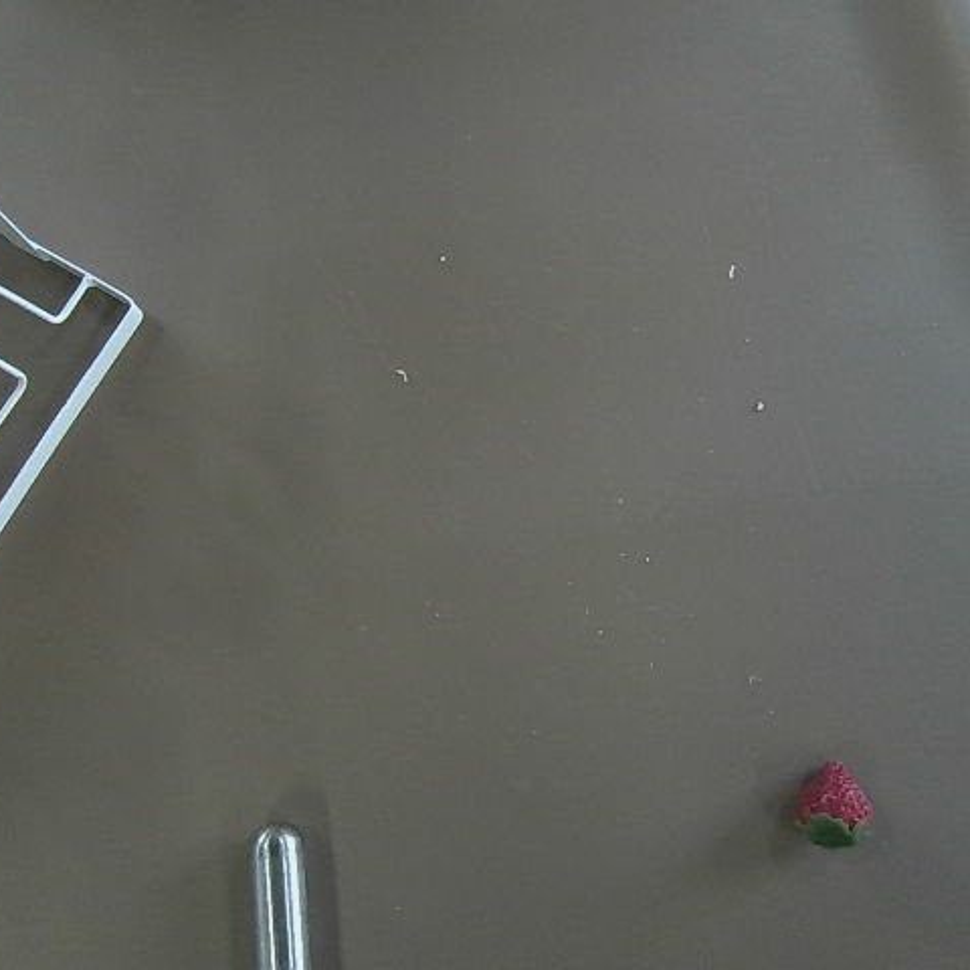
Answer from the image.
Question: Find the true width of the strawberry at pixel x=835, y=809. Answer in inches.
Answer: around 1.3in

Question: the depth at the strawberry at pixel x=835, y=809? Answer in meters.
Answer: around 0.415m

